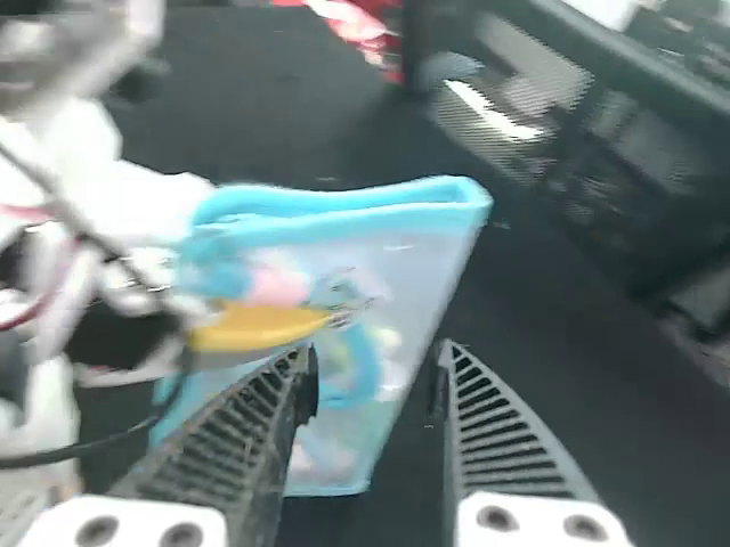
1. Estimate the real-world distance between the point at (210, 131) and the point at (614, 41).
37.1 centimetres.
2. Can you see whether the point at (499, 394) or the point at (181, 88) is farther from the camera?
The point at (181, 88).
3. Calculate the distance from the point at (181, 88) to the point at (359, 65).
21.8 centimetres.
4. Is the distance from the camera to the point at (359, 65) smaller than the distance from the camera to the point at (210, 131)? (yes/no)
No.
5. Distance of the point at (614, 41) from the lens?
44.5 centimetres.
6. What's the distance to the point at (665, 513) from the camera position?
35.9 centimetres.
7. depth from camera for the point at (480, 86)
60.2 centimetres.
